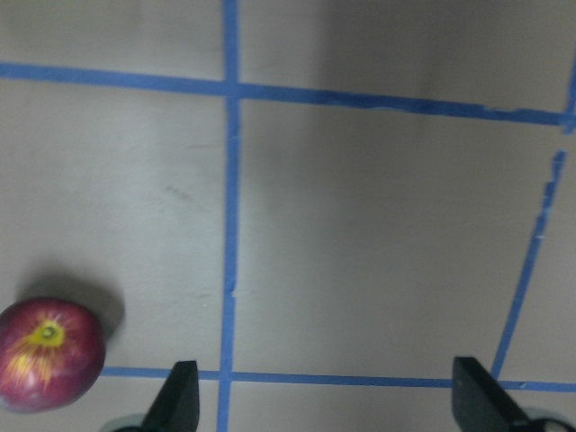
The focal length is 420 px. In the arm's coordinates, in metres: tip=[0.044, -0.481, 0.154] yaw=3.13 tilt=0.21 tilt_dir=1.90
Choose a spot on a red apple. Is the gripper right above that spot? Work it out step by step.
Red apple: at (52, 346)
Spot straight below the gripper: (293, 230)
Offset right in the picture ≈ -0.163 m
Offset up in the picture ≈ -0.056 m
Picture right, in the arm's axes = (cos(yaw), sin(yaw)) = (cos(3.13), sin(3.13)) = (-1.000, 0.012)
Picture up, in the arm's axes = (-sin(yaw), cos(yaw)) = (-0.012, -1.000)
Move = offset right * picture right + offset up * picture up = -0.163 * (-1.000, 0.012) + (-0.056) * (-0.012, -1.000) = (0.164, 0.054) m
Target = tip + move = (0.044, -0.481) + (0.164, 0.054) = (0.208, -0.427) m
Distance to move = sqrt(0.164^2 + 0.054^2) = 0.173 m
Lined up (within 0.02 m)? 0.173 >= 0.02, so no
